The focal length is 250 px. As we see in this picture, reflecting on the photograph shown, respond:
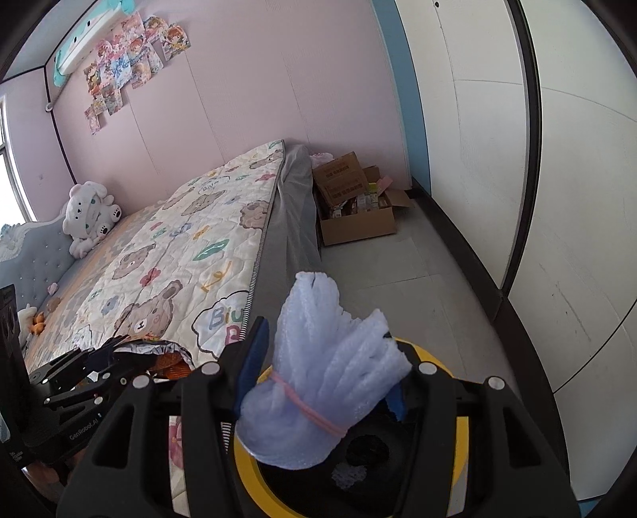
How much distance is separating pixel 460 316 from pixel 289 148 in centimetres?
127.8

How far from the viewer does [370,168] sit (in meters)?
1.52

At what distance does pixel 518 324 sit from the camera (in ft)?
1.76

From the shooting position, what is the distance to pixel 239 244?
549mm

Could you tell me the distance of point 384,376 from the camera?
0.08 meters

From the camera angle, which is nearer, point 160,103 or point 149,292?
point 149,292

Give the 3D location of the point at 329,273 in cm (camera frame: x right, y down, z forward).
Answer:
(4.7, 7.8, 126.3)

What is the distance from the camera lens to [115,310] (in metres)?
0.49

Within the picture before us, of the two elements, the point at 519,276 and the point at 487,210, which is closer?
the point at 519,276

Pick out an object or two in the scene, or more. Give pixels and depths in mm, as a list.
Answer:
- bear quilt (171, 255): 646 mm

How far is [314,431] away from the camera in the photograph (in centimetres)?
7.4

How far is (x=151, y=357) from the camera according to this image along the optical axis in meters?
0.14

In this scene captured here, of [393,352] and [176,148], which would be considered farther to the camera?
[176,148]

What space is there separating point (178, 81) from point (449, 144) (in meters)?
1.68

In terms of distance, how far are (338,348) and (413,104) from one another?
135.0cm

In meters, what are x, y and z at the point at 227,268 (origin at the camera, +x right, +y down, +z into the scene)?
(-0.188, 0.021, 0.475)

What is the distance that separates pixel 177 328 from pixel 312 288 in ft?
1.28

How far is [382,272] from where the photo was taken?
1.17 m
